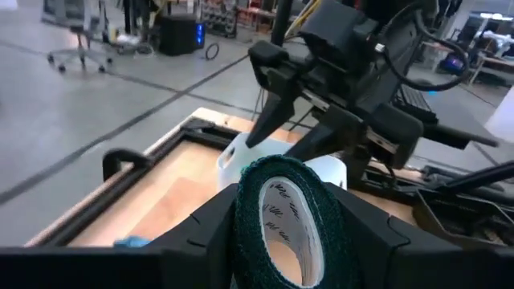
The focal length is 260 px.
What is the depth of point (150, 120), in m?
2.32
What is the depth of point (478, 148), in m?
3.14
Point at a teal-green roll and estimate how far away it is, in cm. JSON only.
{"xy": [286, 216], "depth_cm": 9.8}
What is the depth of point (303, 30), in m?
0.21
